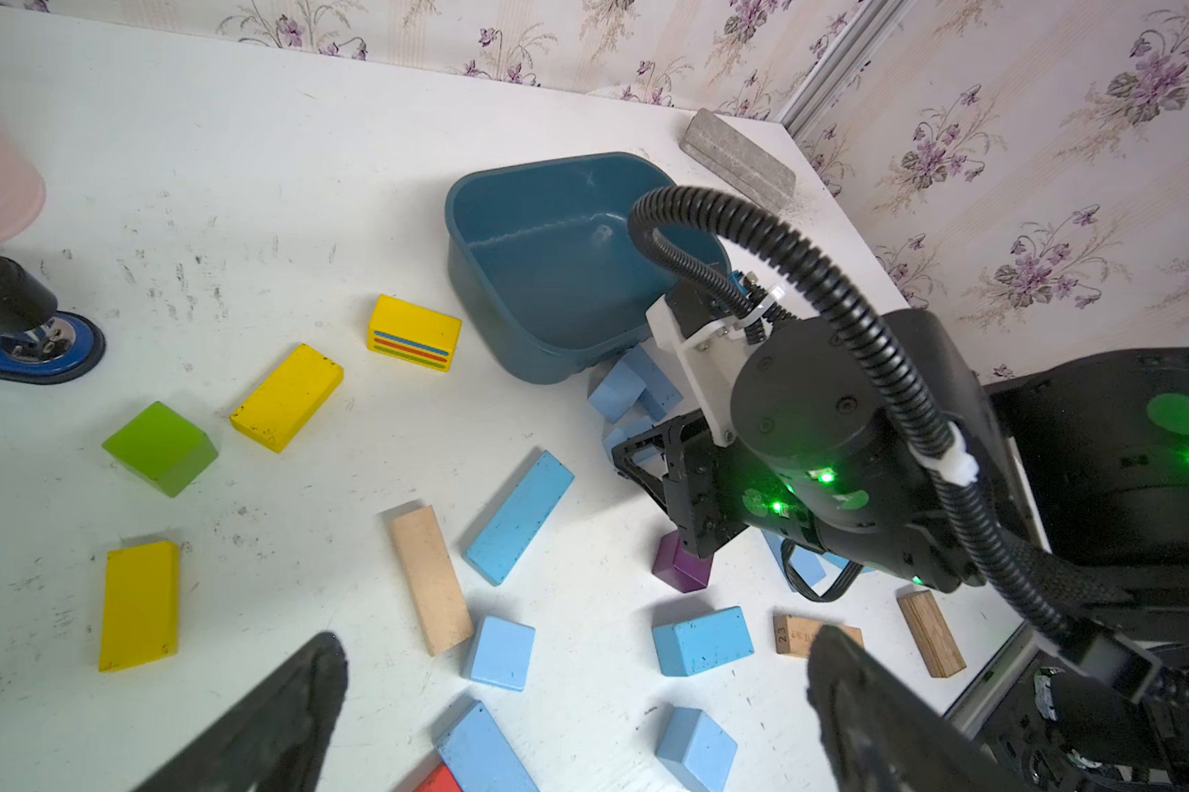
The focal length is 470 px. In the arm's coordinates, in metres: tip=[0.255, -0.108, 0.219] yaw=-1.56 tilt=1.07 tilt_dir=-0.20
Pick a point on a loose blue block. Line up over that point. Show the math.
Loose blue block: pixel (500, 653)
Where the gripper would land: (447, 682)
Offset right in the image ≈ 0.024 m
Offset up in the image ≈ 0.012 m
Image right, in the arm's axes = (cos(yaw), sin(yaw)) = (cos(-1.56), sin(-1.56)) = (0.011, -1.000)
Image up, in the arm's axes = (-sin(yaw), cos(yaw)) = (1.000, 0.011)
Move = offset right · image right + offset up · image up = 0.024 · (0.011, -1.000) + 0.012 · (1.000, 0.011) = (0.012, -0.024) m
Goal = tip + move = (0.255, -0.108) + (0.012, -0.024) = (0.267, -0.132) m
Length of the move = √(0.012² + (-0.024)²) = 0.027 m
Already lined up (within 0.02 m)? 0.027 ≥ 0.02, so no
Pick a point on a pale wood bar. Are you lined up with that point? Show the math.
Pale wood bar: pixel (431, 580)
Where the gripper would land: (447, 682)
Offset right in the image ≈ -0.017 m
Offset up in the image ≈ 0.047 m
Image right, in the arm's axes = (cos(yaw), sin(yaw)) = (cos(-1.56), sin(-1.56)) = (0.011, -1.000)
Image up, in the arm's axes = (-sin(yaw), cos(yaw)) = (1.000, 0.011)
Move = offset right · image right + offset up · image up = -0.017 · (0.011, -1.000) + 0.047 · (1.000, 0.011) = (0.047, 0.018) m
Goal = tip + move = (0.255, -0.108) + (0.047, 0.018) = (0.302, -0.090) m
Length of the move = √(0.047² + 0.018²) = 0.050 m
Lined up (within 0.02 m)? 0.050 ≥ 0.02, so no
